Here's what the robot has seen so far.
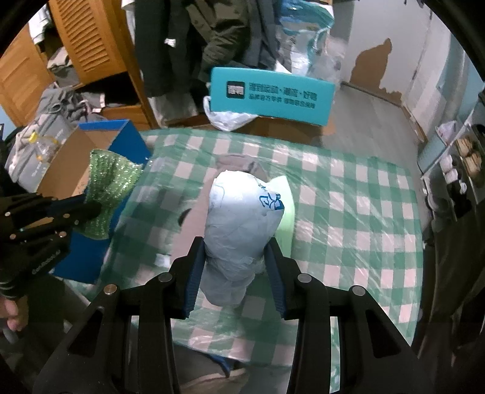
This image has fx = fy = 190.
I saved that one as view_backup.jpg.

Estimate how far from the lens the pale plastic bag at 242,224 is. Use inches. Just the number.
4.2

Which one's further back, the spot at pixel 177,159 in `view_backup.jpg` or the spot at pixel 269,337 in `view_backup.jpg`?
spot at pixel 177,159 in `view_backup.jpg`

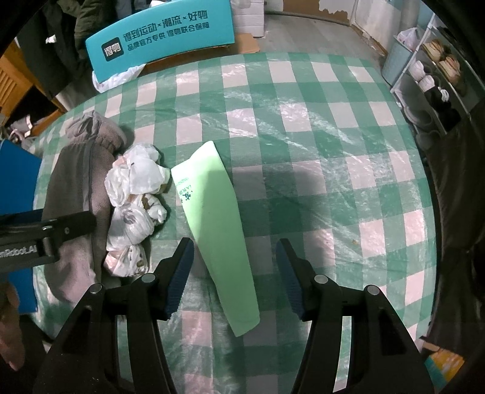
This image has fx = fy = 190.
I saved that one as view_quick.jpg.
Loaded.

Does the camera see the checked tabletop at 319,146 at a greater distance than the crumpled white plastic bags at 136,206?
Yes.

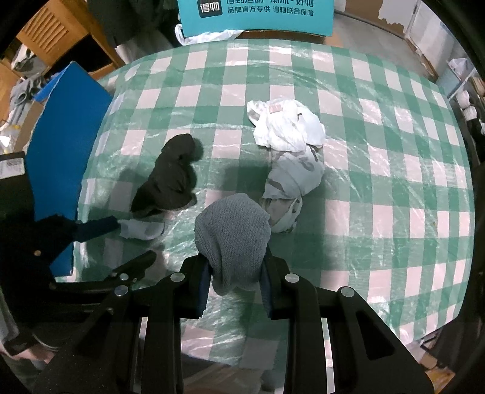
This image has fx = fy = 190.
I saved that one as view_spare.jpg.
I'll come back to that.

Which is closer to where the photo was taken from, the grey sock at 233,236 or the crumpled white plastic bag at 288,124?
grey sock

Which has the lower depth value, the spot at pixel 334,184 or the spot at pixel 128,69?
spot at pixel 334,184

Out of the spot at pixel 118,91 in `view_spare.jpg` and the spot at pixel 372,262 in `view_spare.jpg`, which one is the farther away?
spot at pixel 118,91 in `view_spare.jpg`

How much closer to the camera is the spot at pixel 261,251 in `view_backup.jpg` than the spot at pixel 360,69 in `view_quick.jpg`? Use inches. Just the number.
2.4

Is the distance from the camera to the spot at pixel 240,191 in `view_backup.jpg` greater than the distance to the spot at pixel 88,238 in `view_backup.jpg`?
No.

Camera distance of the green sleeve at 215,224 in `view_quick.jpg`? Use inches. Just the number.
6.5

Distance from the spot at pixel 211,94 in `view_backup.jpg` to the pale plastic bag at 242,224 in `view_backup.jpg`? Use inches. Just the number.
18.9

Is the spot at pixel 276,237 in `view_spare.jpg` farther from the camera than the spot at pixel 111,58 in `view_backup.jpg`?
No.

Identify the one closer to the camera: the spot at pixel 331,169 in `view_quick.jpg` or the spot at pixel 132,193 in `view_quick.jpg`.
spot at pixel 132,193 in `view_quick.jpg`

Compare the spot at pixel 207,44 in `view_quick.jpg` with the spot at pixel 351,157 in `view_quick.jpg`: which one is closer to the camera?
spot at pixel 351,157 in `view_quick.jpg`

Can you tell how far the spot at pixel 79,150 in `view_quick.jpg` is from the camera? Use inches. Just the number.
5.5

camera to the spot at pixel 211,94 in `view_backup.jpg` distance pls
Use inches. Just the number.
18.5

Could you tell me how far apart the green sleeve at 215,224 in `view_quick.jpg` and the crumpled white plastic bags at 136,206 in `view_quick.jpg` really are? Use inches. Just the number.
2.8

